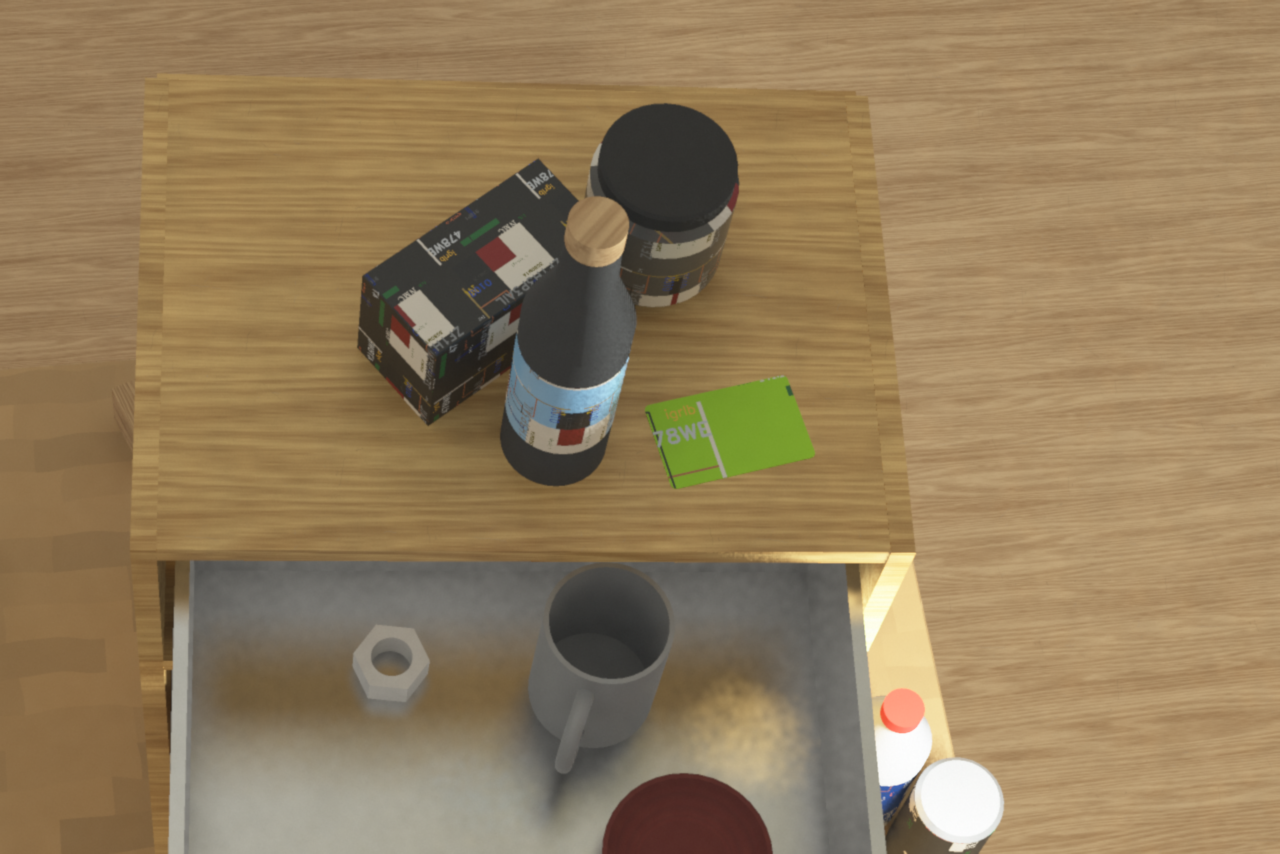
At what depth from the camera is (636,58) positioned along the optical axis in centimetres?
356.0

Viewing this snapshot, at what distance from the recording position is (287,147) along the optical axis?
1672mm

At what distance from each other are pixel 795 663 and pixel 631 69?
6.292ft

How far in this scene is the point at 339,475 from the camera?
1579 millimetres

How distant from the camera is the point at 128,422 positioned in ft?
7.317

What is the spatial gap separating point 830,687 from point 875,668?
23.22 inches

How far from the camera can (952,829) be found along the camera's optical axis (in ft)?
6.812

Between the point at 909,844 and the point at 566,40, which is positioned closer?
the point at 909,844

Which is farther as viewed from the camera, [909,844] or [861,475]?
[909,844]

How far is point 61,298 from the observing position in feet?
10.855

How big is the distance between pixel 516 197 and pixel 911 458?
181.7cm

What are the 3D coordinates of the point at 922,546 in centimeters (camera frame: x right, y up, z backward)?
(32.4, -13.7, -329.7)

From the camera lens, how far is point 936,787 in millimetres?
2090

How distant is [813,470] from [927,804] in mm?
540

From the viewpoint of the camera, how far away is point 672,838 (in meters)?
1.663

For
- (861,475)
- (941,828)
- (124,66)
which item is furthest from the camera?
(124,66)

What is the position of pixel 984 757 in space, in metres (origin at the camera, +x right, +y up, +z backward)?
(0.381, -0.366, -3.185)

